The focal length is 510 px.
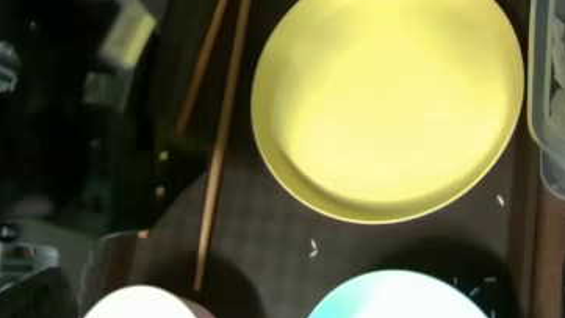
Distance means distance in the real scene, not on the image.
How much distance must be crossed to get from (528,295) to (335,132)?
15.9cm

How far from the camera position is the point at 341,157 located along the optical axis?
1.153 feet

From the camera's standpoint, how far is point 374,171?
0.339m

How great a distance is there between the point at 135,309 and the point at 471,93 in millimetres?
267

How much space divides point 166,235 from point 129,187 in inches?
5.42

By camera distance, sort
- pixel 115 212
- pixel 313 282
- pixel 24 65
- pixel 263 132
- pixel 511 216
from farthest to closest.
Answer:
pixel 263 132 → pixel 313 282 → pixel 511 216 → pixel 115 212 → pixel 24 65

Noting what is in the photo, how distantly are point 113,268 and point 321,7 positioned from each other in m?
0.255

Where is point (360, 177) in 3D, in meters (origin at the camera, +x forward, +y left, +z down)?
(0.343, -0.054, 0.012)

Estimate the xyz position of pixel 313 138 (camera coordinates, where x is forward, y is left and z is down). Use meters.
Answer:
(0.364, -0.023, -0.015)

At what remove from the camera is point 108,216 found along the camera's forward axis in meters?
0.260

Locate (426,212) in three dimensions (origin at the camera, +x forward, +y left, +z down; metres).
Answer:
(0.308, -0.088, 0.032)

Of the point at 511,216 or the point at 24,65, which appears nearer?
the point at 24,65

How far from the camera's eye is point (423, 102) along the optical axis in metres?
0.335

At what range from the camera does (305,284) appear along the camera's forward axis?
0.343m

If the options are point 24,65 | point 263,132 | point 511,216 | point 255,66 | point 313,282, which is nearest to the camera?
point 24,65

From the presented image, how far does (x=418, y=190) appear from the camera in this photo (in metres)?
0.324

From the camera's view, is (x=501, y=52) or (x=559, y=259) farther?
(x=501, y=52)

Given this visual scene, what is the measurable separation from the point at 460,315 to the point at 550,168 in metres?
0.100

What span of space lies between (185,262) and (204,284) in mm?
23

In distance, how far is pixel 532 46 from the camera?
23.4 centimetres

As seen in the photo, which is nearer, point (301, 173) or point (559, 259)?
point (559, 259)

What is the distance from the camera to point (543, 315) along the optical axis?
0.914 ft

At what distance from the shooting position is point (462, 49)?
33.2 centimetres
